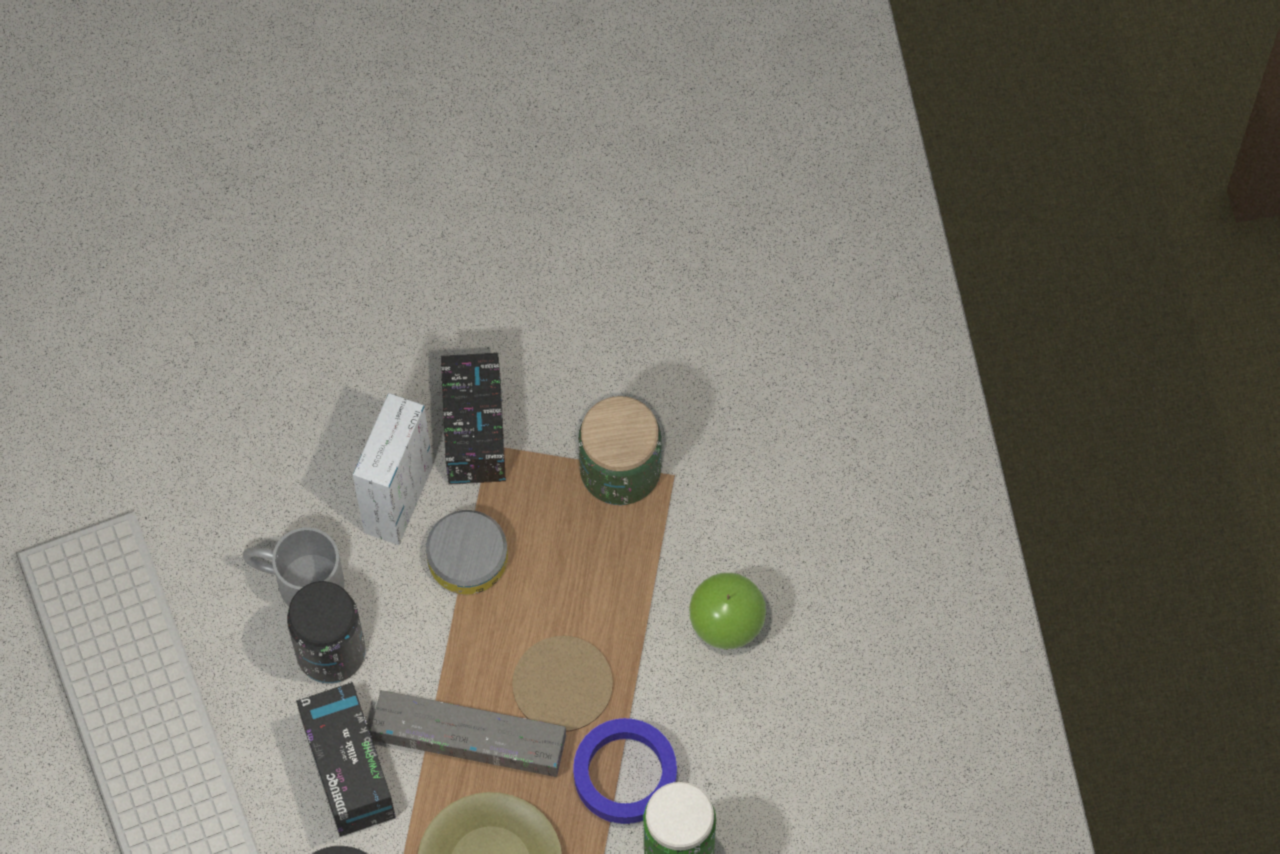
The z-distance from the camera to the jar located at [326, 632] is 374 cm.
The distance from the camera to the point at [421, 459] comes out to 387 cm.
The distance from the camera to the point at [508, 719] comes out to 379 cm.
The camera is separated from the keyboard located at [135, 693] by 383 cm.
